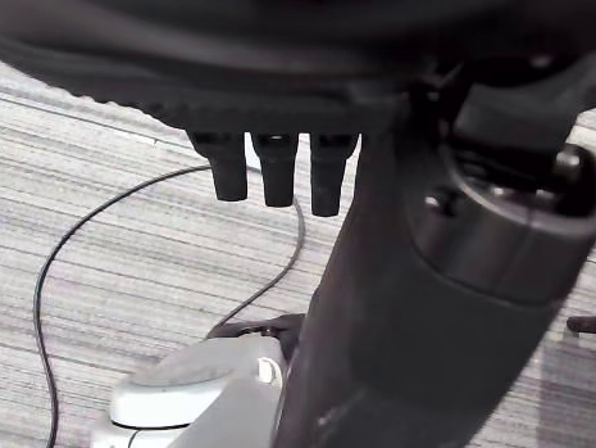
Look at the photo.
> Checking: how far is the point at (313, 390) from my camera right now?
9.6 centimeters
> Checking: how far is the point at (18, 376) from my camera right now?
58.3 centimeters
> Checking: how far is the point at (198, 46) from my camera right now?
4.3 centimeters
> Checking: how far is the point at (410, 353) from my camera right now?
6.7 centimeters
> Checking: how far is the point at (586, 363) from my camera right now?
64.5 centimeters
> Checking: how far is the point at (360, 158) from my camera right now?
8.0 centimeters
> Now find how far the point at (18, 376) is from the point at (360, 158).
68.7 centimeters
